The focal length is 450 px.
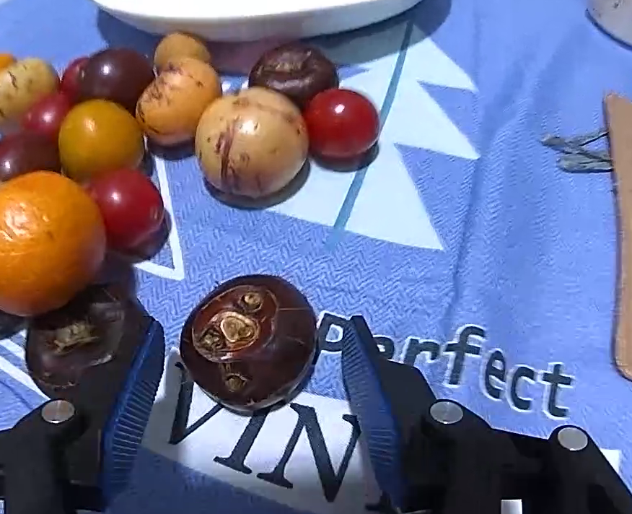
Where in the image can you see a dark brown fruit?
(249, 343)

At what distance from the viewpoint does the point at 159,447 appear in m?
0.120

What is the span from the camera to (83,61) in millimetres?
189

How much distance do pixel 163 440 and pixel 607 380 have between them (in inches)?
5.99

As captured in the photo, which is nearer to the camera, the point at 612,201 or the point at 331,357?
the point at 331,357

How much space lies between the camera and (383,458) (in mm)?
80

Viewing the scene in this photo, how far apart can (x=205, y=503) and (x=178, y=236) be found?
0.322 ft

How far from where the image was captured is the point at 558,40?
0.806ft

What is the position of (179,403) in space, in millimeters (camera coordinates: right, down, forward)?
(-41, 46, 129)

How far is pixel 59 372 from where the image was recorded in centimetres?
11.4

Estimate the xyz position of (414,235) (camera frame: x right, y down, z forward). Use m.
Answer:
(0.037, -0.008, 0.164)

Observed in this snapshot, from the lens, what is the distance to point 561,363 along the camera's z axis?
137 millimetres

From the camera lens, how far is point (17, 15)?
275mm

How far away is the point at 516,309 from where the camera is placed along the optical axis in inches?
5.75

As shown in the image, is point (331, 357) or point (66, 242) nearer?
point (66, 242)

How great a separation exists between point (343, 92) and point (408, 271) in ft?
0.240

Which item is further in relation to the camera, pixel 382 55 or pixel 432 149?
pixel 382 55

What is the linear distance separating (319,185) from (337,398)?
0.086m
